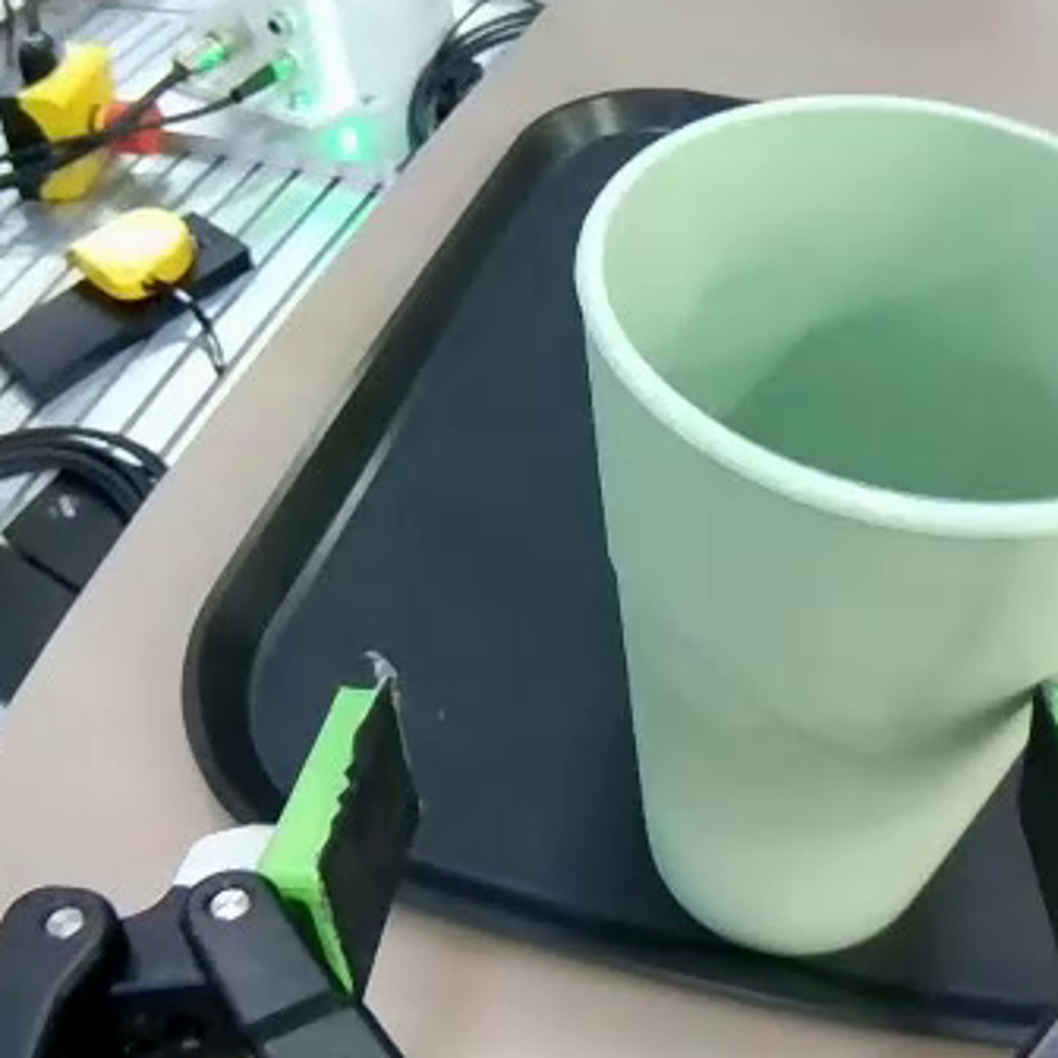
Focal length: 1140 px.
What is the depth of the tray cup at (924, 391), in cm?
17.9
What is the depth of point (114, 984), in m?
0.084
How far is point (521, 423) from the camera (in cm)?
33.8
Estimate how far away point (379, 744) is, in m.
0.128
